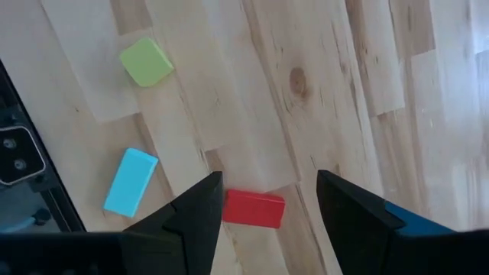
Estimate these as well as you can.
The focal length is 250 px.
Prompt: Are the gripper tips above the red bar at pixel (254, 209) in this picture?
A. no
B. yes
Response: B.

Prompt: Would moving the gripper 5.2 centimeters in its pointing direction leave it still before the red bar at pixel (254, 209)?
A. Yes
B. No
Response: A.

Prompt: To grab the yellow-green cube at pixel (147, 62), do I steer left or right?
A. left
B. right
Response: A.

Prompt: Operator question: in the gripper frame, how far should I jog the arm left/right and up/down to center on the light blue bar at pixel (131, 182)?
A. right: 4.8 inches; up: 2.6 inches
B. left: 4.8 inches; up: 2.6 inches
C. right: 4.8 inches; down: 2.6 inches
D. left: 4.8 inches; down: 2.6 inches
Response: D.

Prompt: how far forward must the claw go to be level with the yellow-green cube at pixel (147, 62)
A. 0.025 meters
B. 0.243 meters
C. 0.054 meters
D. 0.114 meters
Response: D.

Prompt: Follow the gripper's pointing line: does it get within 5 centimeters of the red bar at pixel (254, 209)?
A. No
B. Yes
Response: A.

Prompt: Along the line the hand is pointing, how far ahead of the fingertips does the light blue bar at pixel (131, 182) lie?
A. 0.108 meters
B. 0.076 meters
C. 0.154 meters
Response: A.

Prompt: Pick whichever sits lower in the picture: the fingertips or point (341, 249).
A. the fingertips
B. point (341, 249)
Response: B.

